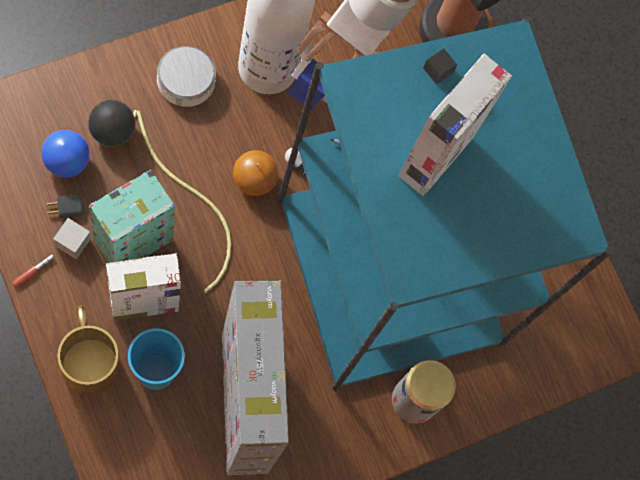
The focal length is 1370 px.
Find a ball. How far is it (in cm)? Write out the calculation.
Pixel: (65, 153)
Endpoints: (49, 137), (82, 170)
Apparent size = √((82 − 49)² + (170 − 137)²) = 47 px
True size ≈ 6.6 cm
Distance = focal length × true size / apparent size = 1370 × 6.6 / 47 = 192.4 cm
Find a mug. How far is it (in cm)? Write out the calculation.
Pixel: (88, 358)
Endpoints: (66, 335), (111, 384)
Apparent size = √((111 − 66)² + (384 − 335)²) = 67 px
True size ≈ 9.0 cm
Distance = focal length × true size / apparent size = 1370 × 9.0 / 67 = 184.0 cm
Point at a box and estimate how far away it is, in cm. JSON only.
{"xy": [254, 378], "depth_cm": 159.8}
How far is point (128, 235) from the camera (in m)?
1.780
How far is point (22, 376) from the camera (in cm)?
253.4
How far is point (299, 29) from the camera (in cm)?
183.0
